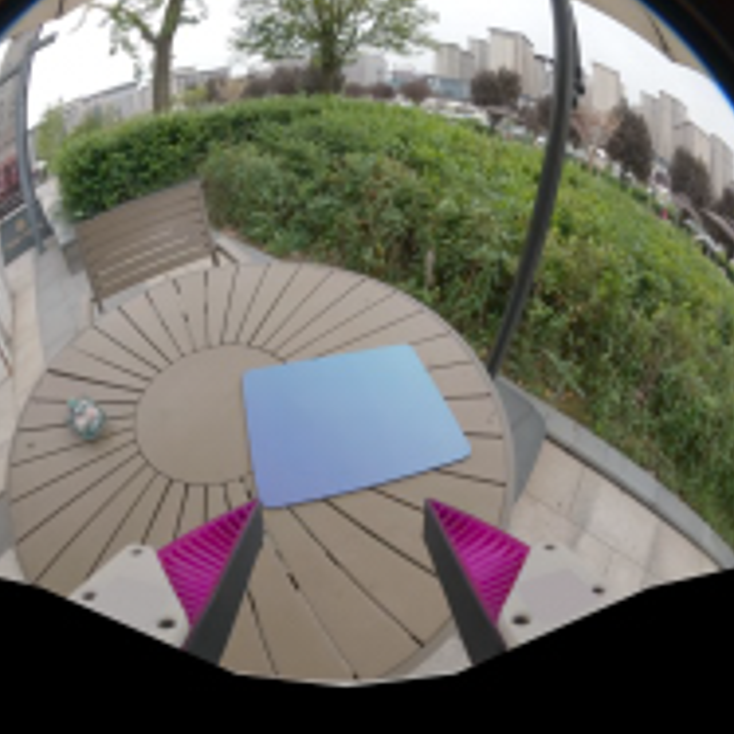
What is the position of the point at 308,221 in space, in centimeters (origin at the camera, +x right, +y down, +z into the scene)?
(-39.8, -101.6, 222.4)

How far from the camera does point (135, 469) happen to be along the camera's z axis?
348 millimetres

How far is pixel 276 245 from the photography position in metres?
2.282

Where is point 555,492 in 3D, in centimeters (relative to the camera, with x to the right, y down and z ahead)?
(81.4, 52.6, 123.4)

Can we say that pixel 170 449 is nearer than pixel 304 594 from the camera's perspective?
No

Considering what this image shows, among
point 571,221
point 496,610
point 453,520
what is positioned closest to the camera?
point 496,610

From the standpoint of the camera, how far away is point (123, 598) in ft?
0.189

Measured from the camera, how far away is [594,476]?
50.66 inches

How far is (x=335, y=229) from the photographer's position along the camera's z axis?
2059 millimetres

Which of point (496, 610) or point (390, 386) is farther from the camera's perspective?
point (390, 386)

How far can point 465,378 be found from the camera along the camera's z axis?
20.14 inches

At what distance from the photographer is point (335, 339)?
0.553 m

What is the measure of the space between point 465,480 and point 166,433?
0.388 m

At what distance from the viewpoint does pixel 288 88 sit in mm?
4043

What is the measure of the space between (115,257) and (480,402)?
115.5 cm

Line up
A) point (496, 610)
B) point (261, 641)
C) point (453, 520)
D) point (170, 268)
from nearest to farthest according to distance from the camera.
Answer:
point (496, 610) < point (453, 520) < point (261, 641) < point (170, 268)

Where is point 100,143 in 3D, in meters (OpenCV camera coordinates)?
(-2.324, -2.047, 1.772)

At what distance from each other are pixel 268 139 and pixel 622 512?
3608mm

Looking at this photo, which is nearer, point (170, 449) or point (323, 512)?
point (323, 512)

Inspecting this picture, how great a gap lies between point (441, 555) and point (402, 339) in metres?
0.467

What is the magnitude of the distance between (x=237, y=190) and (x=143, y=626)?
2860 mm

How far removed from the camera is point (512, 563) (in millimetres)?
92

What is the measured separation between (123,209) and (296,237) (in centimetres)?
148.3
